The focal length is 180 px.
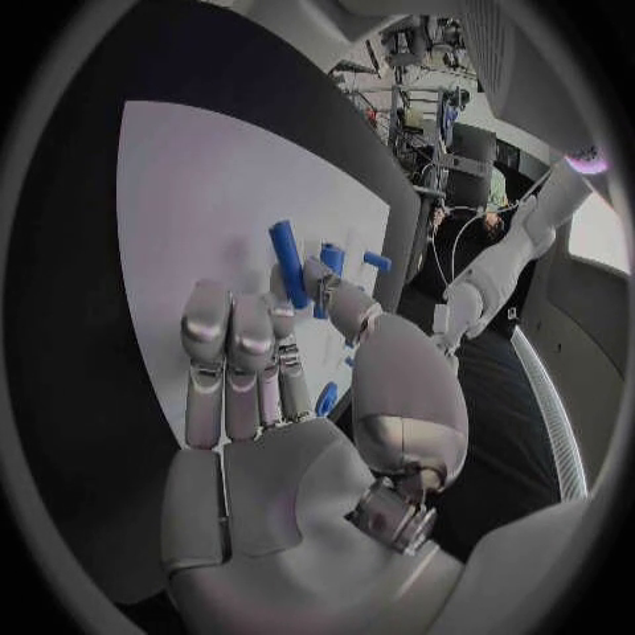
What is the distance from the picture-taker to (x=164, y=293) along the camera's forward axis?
88mm

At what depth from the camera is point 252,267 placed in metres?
0.131

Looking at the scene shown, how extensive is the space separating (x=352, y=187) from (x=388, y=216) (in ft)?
0.474

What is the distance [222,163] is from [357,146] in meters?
0.169

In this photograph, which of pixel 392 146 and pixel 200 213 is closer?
pixel 200 213

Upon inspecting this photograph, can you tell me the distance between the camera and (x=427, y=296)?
250.1 centimetres

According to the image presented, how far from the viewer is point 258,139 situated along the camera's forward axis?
0.325 ft

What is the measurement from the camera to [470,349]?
1464 millimetres

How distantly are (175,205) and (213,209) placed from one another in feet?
0.082

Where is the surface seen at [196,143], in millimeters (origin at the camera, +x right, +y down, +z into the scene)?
(-69, -82, 72)

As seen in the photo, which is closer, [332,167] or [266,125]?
[266,125]

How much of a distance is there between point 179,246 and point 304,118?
5.16 inches

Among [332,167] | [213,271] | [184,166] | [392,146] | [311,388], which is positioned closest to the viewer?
[184,166]

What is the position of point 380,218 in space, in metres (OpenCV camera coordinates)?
(0.114, -0.132, 0.272)

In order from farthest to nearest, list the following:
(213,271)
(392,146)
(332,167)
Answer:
(392,146), (332,167), (213,271)

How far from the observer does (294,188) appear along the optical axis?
0.135 meters

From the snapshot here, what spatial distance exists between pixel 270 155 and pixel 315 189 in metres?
0.054

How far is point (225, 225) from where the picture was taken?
0.105 meters

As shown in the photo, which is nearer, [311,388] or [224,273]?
[224,273]

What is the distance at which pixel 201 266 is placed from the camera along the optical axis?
4.02 inches

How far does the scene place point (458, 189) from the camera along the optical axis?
81.1cm

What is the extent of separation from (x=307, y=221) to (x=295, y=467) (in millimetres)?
153

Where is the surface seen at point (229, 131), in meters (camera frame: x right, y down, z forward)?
(-0.054, -0.096, 0.083)
